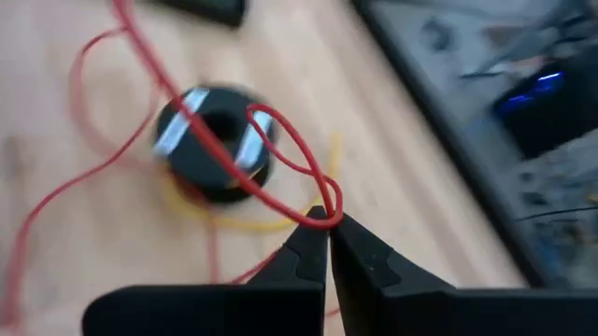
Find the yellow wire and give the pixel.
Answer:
(237, 222)

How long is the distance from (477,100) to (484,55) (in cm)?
71.4

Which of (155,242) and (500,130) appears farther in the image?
(500,130)

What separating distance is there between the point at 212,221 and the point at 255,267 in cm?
3.9

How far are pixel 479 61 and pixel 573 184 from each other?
1.13 m

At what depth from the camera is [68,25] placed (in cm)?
20.6

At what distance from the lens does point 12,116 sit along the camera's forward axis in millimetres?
167

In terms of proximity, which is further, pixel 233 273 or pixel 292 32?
pixel 292 32

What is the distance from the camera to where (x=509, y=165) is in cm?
188.0

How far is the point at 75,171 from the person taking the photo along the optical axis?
6.62 inches

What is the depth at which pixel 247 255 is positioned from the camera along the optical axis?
188mm

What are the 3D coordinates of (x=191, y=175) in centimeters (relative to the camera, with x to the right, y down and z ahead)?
(-5.7, 0.3, 15.8)

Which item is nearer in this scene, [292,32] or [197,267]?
[197,267]

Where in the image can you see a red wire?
[325,199]

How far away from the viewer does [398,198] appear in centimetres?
26.6

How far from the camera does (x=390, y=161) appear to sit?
283mm

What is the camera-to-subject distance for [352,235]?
83mm

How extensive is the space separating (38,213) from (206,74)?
142mm

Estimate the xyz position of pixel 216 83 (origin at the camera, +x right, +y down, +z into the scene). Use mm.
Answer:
(-66, -68, 237)
